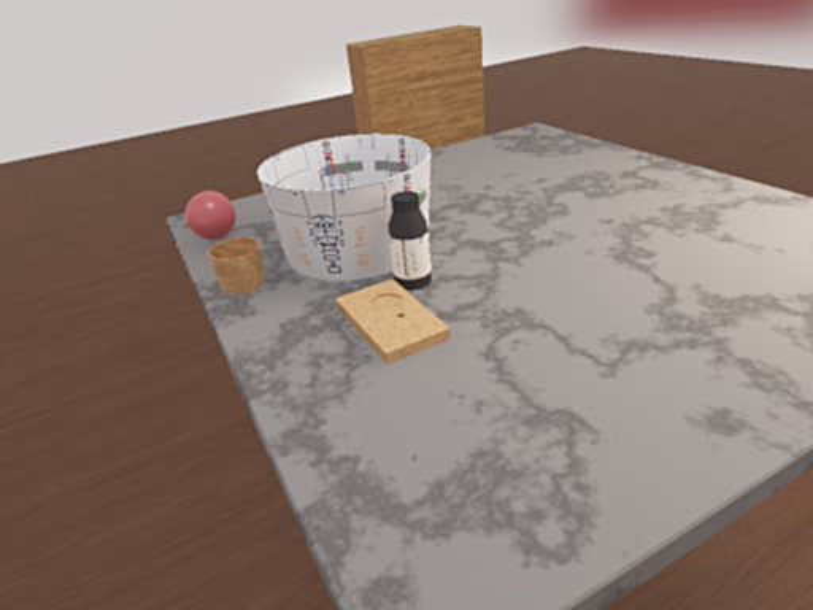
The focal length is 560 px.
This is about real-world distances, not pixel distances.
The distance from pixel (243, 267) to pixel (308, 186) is 18.6 centimetres.
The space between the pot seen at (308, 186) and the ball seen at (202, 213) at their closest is 8.9 centimetres.
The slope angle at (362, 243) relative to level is 84°.
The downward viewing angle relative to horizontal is 32°.
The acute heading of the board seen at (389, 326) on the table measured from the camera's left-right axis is 61°.
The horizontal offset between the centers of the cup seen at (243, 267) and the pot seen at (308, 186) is 15.5 centimetres.
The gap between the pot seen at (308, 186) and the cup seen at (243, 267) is 2.8 centimetres.
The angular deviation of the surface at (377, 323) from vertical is 90°.
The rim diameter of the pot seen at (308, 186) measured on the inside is 20.4 centimetres.
